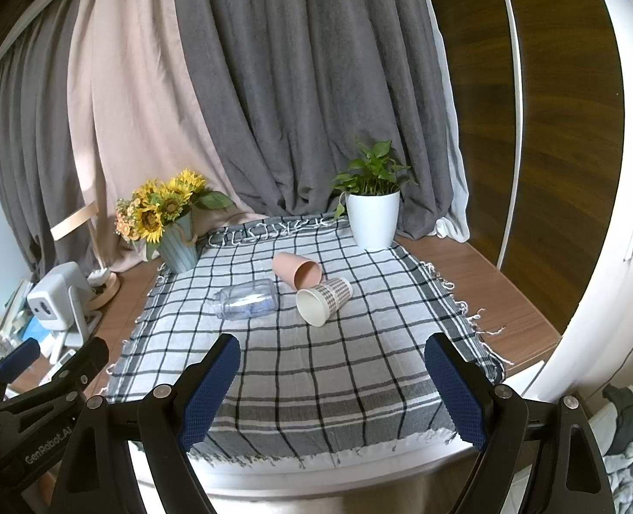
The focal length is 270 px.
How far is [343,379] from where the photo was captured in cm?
37.0

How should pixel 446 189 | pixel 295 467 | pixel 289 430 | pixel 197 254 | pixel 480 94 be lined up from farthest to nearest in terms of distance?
pixel 197 254, pixel 446 189, pixel 480 94, pixel 295 467, pixel 289 430

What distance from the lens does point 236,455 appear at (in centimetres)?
36.4

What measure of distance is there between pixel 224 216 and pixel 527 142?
0.850 metres

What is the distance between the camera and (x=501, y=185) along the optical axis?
1.600 ft

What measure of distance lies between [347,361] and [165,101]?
799 millimetres

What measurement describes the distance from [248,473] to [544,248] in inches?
30.88

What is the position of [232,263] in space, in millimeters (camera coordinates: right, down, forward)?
(-236, 17, 720)

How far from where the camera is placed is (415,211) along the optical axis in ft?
2.313

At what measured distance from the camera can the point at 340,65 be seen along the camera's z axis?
57.9cm

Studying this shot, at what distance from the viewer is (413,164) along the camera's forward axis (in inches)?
24.94

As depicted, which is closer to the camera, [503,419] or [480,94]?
[503,419]

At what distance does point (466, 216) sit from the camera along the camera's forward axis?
2.171ft

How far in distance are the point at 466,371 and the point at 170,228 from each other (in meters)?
0.711

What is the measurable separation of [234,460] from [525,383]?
623 millimetres

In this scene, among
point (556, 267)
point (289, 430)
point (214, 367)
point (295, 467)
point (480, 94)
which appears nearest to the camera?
point (214, 367)

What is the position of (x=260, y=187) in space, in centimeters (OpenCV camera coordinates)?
(-17.1, -20.8, 77.2)

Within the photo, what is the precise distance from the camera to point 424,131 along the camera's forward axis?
0.579 m

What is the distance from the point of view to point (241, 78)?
1.910 feet

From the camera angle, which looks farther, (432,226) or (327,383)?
(432,226)

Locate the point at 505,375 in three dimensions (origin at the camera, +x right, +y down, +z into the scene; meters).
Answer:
(0.301, 0.190, 0.317)

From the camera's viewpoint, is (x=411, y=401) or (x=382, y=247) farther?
(x=382, y=247)

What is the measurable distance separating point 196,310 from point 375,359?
0.398m
